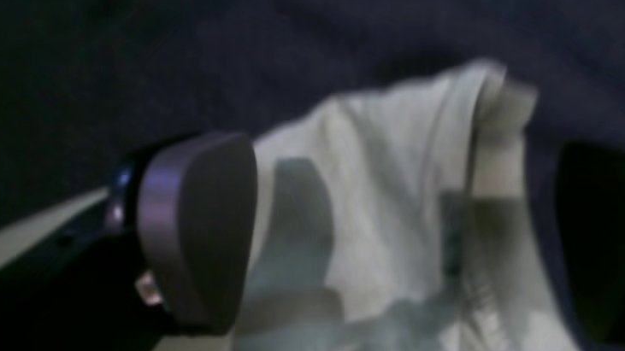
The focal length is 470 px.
camera to the point at (168, 214) distance pls
Measure in cm.

7.2cm

For the log: distance between the point at (497, 270) and the point at (174, 77) in cm?

13.4cm

Which of these is closer to the viewer: the point at (502, 180) or the point at (174, 77)?

The point at (502, 180)

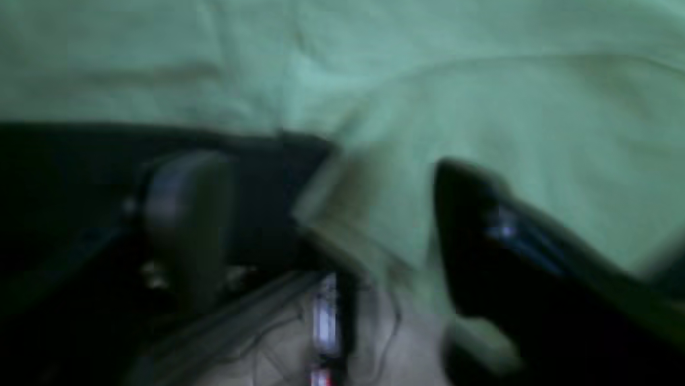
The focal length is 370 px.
camera to the point at (125, 111) distance pls
Measure in cm.

25.9cm

For the log: distance between the point at (485, 150) and the point at (295, 18) in cm?

14.1cm

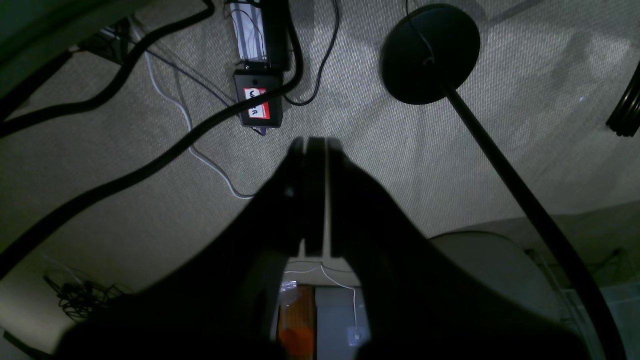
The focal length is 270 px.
camera to the point at (103, 271) distance pls
Measure in cm.

135.3cm

For the log: distance between the point at (465, 78) and the point at (382, 112) in cm?

21.2cm

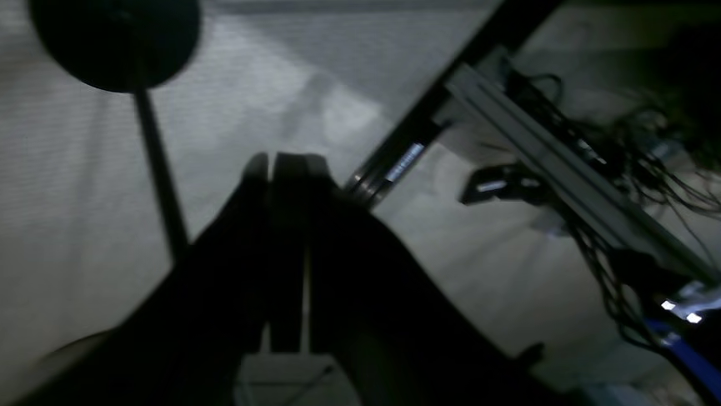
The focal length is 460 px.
camera to the point at (649, 7) distance pls
Measure in cm.

36.5cm

For the log: distance between the point at (649, 7) and the point at (411, 65) in cm?

18.8cm

